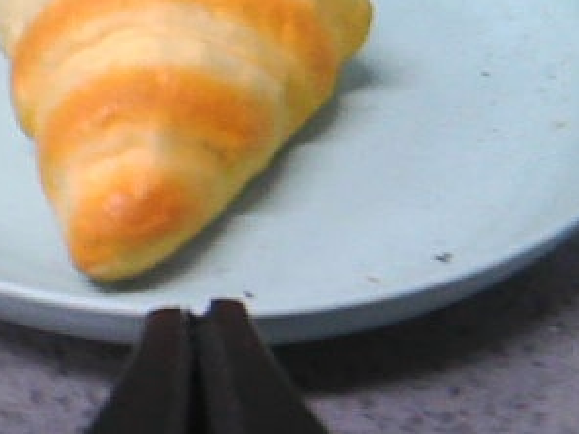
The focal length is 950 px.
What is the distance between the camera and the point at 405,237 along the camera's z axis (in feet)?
0.633

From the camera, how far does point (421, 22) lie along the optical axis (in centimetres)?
24.8

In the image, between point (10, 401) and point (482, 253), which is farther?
point (482, 253)

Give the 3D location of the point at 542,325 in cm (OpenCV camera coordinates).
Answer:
(4.5, 1.9, 18.2)

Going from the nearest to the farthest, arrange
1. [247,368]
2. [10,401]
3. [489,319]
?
[247,368], [10,401], [489,319]

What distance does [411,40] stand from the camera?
0.796 ft

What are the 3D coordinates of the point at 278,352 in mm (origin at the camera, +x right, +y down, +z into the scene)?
(-2, 24, 173)

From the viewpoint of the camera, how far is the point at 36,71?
185 millimetres

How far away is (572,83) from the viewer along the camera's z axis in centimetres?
22.5

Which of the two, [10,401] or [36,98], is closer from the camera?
[10,401]

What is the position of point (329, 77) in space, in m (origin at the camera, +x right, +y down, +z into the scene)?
(0.009, -0.030, 0.207)

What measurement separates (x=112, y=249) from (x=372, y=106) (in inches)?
3.15

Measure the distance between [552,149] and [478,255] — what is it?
37 mm

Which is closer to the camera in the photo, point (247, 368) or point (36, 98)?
point (247, 368)

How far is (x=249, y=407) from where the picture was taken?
0.295 ft

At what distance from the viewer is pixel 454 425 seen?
165 millimetres

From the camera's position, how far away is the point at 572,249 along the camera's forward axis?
0.646 feet

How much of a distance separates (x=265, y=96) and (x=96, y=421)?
10.8 cm

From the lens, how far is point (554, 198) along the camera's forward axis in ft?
0.643

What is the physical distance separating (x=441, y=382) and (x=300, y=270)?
0.033 metres

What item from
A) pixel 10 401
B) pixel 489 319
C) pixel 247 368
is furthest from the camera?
pixel 489 319
